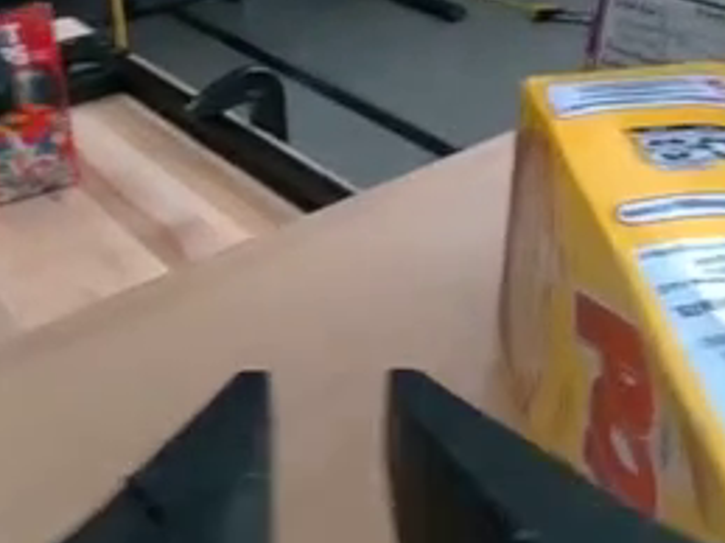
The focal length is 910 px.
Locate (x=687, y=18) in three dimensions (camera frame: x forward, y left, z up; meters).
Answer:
(0.198, -0.067, 0.053)

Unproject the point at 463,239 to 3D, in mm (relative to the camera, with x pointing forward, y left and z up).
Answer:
(269, -28, 10)

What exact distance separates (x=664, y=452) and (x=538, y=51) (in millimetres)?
2998

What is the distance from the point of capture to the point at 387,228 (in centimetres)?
27.5

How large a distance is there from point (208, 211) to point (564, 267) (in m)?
0.41

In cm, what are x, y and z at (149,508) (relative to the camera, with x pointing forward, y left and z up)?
(6.9, 1.6, -1.8)

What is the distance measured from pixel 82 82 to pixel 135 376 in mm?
512

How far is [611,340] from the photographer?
0.14 m

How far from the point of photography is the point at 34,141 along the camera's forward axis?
546mm

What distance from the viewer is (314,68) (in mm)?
2859

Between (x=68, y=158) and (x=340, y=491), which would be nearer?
(x=340, y=491)

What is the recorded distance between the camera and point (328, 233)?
0.890 ft

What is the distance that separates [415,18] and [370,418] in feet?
10.43

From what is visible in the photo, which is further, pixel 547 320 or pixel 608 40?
pixel 608 40

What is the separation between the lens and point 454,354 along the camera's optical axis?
22.8 cm

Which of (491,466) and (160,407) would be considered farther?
(160,407)

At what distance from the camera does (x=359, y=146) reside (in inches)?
95.83

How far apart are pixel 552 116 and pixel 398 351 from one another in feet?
0.27

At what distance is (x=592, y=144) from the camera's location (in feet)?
0.52

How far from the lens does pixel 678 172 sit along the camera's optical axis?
0.490 ft

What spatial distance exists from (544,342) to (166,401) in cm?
9.0

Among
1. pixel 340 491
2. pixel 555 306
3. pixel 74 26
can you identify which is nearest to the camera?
pixel 555 306

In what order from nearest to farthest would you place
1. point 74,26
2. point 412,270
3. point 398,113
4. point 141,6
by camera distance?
point 412,270, point 74,26, point 398,113, point 141,6
